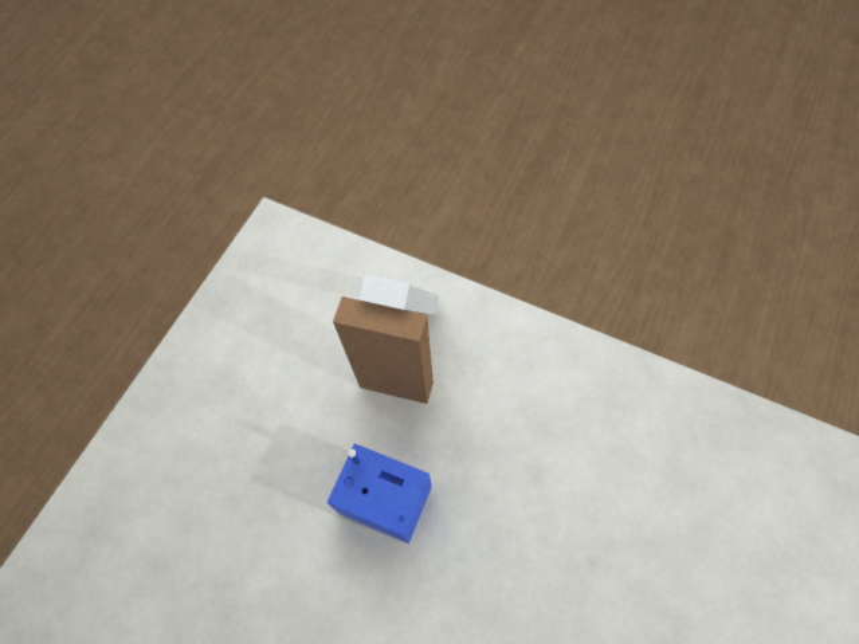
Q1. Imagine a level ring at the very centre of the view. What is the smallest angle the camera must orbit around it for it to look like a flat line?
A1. 65°

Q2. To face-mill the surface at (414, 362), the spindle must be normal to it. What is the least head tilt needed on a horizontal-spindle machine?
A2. 0°

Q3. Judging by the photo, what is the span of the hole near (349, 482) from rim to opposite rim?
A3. 13 millimeters

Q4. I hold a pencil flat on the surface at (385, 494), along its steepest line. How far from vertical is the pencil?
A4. 90°

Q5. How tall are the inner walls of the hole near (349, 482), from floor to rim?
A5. 4 millimeters

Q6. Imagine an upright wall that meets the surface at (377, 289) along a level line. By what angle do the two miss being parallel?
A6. 65°

